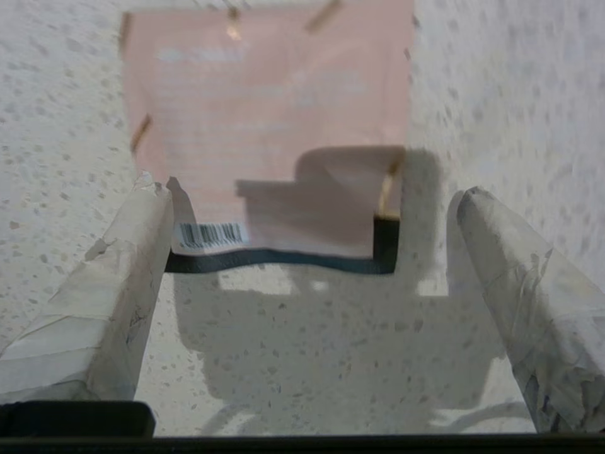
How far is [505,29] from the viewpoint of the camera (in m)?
0.111

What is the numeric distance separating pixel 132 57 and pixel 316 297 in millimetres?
99

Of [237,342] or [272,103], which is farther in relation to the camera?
[237,342]

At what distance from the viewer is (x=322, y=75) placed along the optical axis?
118 mm

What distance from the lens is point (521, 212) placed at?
0.129 meters

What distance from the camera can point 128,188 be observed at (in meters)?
0.138

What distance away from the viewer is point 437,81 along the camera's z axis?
0.383 feet

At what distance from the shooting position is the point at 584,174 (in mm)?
123

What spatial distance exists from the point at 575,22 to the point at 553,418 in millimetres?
101

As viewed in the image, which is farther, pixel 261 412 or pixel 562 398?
pixel 261 412

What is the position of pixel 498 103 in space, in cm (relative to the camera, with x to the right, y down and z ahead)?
(5.6, -3.5, 11.8)

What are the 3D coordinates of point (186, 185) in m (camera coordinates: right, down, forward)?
(-0.038, -0.014, 0.130)

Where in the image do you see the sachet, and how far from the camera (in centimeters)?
(270, 126), 12.3 centimeters

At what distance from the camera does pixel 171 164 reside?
12.9cm

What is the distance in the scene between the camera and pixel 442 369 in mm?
155

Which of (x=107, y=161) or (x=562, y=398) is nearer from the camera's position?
(x=562, y=398)

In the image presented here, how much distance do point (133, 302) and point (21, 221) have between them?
0.095 m
